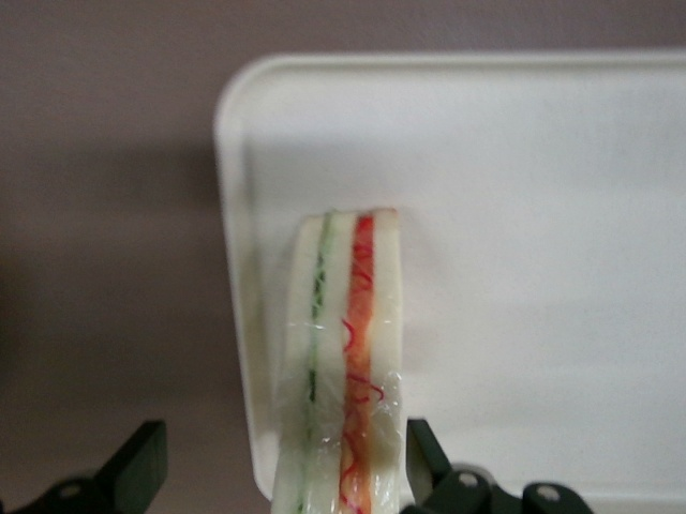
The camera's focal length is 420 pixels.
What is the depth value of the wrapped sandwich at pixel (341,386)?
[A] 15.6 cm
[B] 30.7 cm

[A] 15.6 cm

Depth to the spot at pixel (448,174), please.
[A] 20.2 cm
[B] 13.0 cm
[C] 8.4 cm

[A] 20.2 cm

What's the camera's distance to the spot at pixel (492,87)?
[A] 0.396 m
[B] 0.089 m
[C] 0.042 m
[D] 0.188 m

[D] 0.188 m

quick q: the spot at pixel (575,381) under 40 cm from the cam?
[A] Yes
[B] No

[A] Yes

